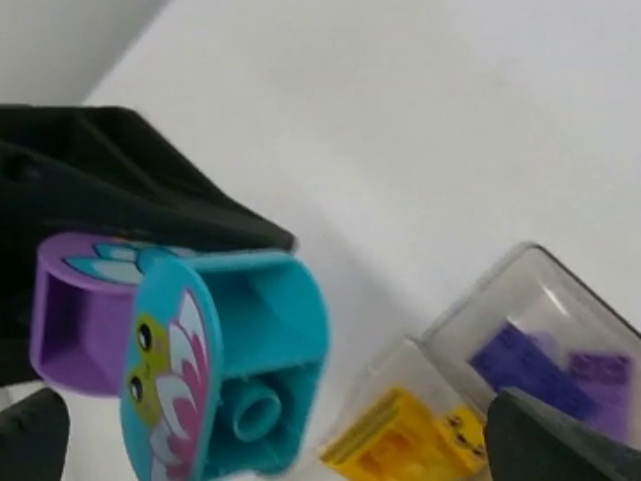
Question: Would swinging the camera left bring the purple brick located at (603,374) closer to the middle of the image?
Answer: no

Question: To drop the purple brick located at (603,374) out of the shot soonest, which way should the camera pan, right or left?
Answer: left

